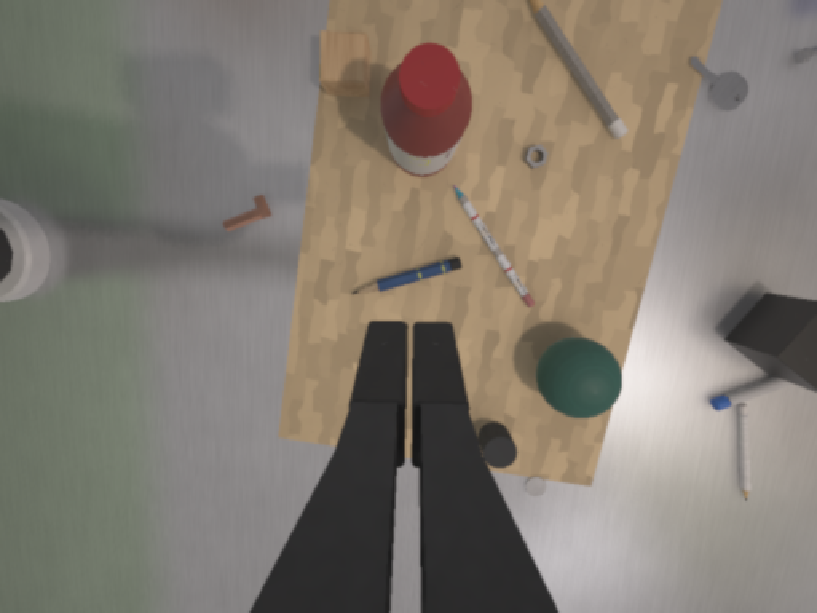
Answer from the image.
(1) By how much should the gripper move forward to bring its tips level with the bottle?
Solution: 137 mm.
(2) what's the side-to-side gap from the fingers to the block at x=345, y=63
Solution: Left 50 mm.
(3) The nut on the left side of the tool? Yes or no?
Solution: No.
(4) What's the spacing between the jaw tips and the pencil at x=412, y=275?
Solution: 248 mm.
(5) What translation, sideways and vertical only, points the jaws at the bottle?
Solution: Right 7 mm and up 63 mm.
